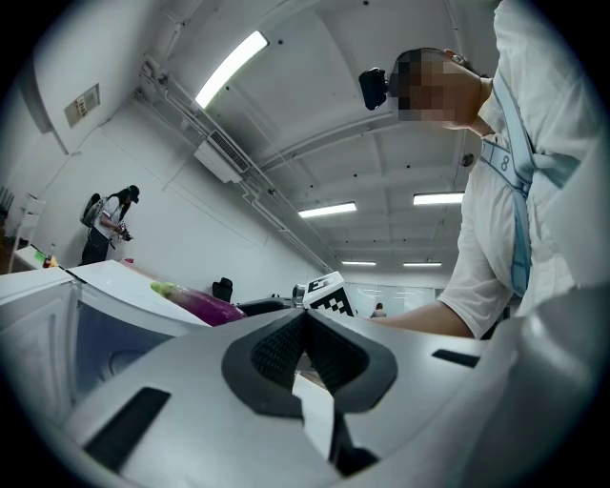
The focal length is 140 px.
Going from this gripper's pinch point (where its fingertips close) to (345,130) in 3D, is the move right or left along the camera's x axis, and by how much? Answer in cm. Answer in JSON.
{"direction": "right", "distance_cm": 63.4}

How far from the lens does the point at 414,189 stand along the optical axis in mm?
2601

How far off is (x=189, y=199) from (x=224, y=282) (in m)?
1.747

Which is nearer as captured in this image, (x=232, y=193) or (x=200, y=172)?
(x=200, y=172)

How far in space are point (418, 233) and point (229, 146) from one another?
544.8 cm

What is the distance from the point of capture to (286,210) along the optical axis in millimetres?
4027

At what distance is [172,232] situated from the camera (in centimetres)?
204.3

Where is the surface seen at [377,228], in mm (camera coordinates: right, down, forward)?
(2329, -437, 4288)

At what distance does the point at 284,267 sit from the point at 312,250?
4.339ft

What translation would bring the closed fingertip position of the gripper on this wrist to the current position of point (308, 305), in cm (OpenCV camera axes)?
(-0.3, 3.1, 7.2)

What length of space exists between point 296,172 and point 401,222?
3.202 meters

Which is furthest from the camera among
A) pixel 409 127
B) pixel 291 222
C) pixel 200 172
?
pixel 291 222

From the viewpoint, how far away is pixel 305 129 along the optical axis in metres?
1.970

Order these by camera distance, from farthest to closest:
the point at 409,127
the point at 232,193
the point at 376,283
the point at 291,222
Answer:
the point at 376,283
the point at 291,222
the point at 232,193
the point at 409,127

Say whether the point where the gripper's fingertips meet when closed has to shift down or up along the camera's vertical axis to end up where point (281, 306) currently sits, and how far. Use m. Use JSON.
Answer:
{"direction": "down", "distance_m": 0.066}

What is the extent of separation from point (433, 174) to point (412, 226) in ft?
6.461

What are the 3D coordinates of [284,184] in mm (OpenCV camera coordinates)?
(-512, -1467, 3502)

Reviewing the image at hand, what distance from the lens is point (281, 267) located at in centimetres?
429.6

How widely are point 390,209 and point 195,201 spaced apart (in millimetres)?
4485

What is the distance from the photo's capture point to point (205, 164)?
2266 millimetres

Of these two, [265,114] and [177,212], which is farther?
[177,212]

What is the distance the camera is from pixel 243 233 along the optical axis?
329.0 centimetres

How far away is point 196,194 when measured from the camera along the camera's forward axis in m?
2.376

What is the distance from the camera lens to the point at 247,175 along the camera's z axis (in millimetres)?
2713

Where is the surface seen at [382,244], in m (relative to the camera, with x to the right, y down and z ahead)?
(2.879, 0.093, 4.944)

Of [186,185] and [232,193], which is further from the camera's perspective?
[232,193]

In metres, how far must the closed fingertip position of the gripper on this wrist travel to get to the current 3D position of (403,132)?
2.857
